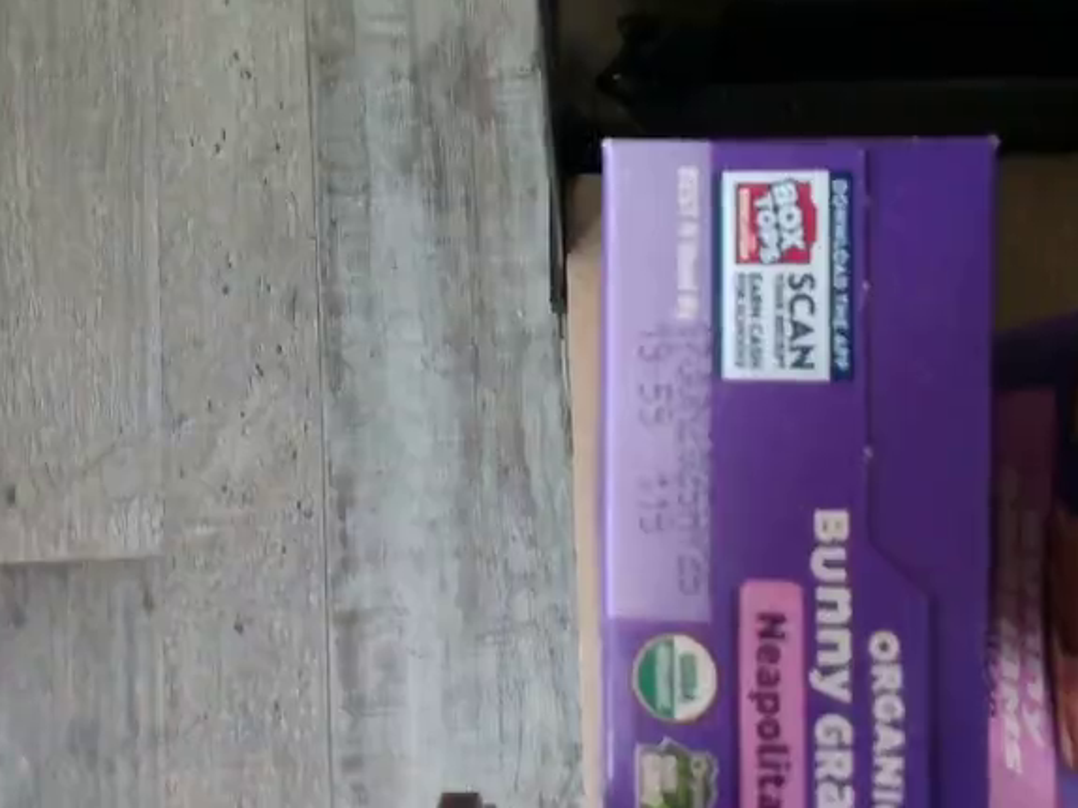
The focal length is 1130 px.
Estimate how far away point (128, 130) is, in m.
0.414
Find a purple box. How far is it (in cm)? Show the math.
Position in the image: (795, 333)
Edges: (601, 473), (988, 473)
Apparent size = 988 − 601 = 387 px
Actual size ≈ 4.5 cm
Distance = focal length × actual size / apparent size = 1130 × 4.5 / 387 = 13.1 cm
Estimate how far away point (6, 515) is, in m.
0.402
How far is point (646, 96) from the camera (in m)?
0.281
